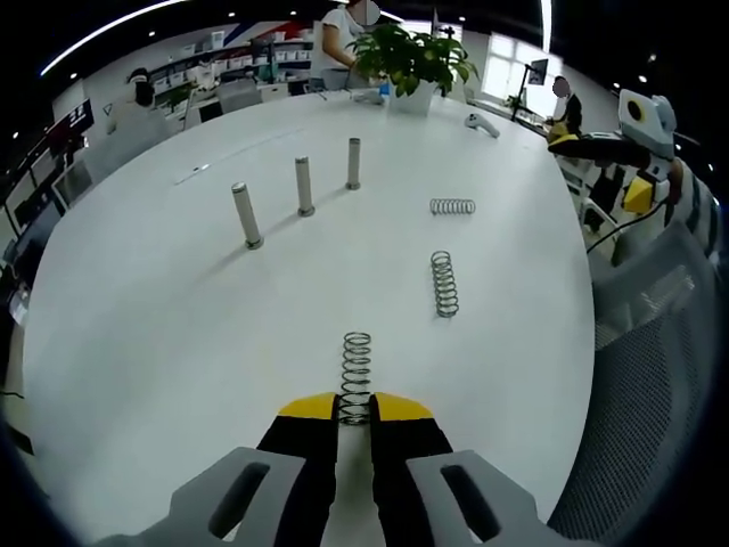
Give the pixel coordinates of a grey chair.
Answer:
[655,343]

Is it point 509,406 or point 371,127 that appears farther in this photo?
point 371,127

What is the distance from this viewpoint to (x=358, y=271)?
0.180 metres

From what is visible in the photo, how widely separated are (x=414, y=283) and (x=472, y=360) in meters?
0.070

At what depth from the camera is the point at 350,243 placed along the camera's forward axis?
199mm

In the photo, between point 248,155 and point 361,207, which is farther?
point 248,155

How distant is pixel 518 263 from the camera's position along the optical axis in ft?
0.650

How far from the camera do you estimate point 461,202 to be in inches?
9.36

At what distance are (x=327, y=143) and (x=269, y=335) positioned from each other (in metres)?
0.355

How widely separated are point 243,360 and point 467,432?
0.459ft

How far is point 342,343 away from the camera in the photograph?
14.3 centimetres

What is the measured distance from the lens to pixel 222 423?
0.104 m

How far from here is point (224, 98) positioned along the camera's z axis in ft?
4.604

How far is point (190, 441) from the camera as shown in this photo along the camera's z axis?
0.092m

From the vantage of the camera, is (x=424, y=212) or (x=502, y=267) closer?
(x=502, y=267)

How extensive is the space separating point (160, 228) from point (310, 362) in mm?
252

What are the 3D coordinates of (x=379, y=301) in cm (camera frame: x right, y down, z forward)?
(1.4, 1.2, 16.4)

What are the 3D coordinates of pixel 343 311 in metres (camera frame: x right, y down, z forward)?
(-0.010, 0.018, 0.157)
